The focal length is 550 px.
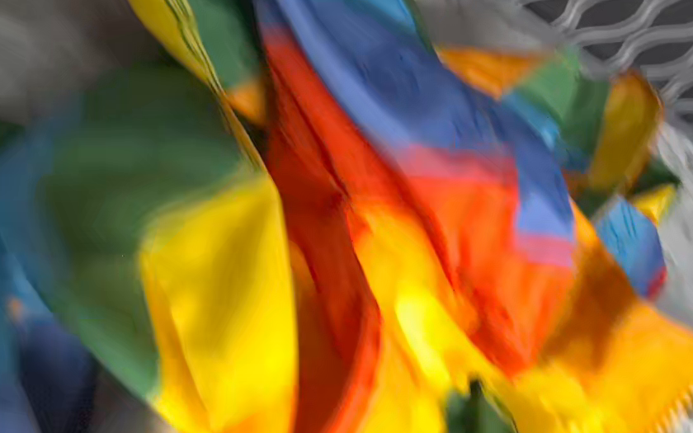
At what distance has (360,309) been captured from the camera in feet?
0.582

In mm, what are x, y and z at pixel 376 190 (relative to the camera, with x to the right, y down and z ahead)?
(9, -8, 181)

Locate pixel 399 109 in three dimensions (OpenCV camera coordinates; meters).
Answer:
(0.016, -0.031, 0.171)

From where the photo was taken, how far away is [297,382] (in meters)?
0.174

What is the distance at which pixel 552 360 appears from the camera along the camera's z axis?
0.205 m

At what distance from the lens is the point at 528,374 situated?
0.206m

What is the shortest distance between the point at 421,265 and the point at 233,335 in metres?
0.066

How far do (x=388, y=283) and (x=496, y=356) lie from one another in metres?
0.051

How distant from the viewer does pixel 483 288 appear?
189 mm

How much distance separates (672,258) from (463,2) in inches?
11.90

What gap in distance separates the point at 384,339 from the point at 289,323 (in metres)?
0.031

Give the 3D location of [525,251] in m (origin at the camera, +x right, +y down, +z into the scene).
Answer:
(0.058, 0.010, 0.188)

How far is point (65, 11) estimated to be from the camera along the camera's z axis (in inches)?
9.49

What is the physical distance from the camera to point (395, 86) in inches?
6.83

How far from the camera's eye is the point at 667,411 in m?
0.203

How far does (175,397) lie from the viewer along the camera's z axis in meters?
0.151

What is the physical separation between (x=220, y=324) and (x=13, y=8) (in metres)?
0.173

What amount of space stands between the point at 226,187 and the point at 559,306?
12.2 centimetres
